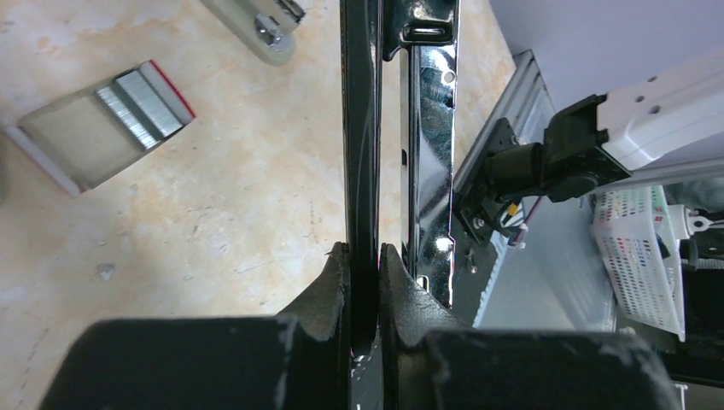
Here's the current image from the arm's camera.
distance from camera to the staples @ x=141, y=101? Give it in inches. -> Around 7.7 in.
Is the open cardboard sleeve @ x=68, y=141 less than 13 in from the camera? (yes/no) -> Yes.
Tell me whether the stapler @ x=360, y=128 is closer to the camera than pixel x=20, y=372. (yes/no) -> Yes.
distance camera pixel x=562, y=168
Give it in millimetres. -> Around 370 mm.
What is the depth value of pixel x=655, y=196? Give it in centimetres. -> Around 82.5 cm.
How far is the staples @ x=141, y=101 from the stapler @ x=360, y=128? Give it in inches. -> Around 6.2 in.
